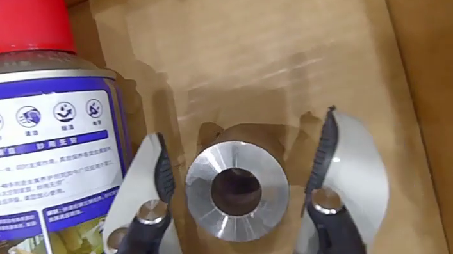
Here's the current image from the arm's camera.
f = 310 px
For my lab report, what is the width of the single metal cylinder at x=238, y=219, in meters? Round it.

0.04m

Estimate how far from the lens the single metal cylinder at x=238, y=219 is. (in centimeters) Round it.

11cm

